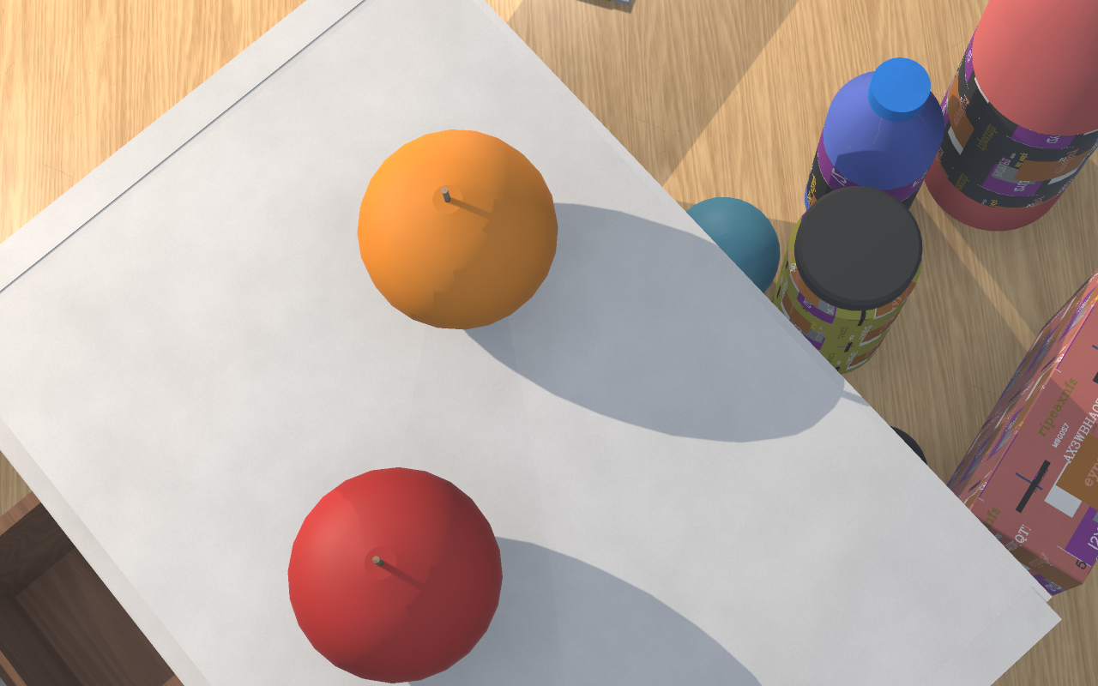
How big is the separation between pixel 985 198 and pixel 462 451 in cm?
41.5

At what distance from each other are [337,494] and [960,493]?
0.370 metres

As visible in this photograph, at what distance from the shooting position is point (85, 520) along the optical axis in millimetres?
658

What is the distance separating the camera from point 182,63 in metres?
1.031

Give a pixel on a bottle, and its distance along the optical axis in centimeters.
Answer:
(879, 134), 83.9 centimeters

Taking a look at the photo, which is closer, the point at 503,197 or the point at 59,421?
the point at 503,197

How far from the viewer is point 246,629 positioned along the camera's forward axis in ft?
2.110

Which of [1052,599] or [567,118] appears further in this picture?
[1052,599]

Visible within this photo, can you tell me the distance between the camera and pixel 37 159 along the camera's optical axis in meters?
1.020

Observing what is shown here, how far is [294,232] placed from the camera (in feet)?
2.244

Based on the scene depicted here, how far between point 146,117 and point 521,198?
0.485 meters

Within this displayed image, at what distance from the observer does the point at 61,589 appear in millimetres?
930

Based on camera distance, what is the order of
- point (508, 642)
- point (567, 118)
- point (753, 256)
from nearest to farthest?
point (508, 642) < point (567, 118) < point (753, 256)

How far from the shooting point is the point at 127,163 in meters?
0.696

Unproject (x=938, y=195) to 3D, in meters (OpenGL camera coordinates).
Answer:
(0.235, 0.089, -0.972)

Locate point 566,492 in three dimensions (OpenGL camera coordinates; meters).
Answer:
(0.007, -0.061, -0.650)

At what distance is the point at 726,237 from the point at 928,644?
13.34 inches

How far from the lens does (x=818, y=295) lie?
2.700ft
